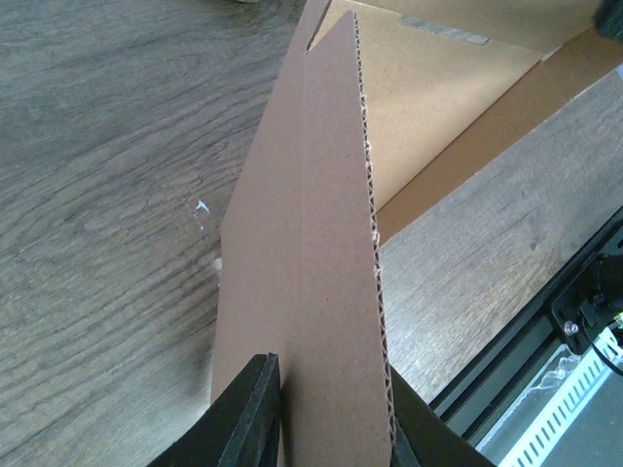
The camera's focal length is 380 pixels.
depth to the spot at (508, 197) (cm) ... 43.2
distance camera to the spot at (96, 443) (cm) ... 25.9
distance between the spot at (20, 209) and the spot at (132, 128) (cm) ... 9.7
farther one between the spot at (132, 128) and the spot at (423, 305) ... spot at (423, 305)
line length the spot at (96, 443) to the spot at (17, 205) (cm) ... 17.3
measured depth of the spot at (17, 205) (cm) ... 26.3
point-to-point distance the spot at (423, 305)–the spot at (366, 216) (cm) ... 32.0
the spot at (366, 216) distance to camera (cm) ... 7.2
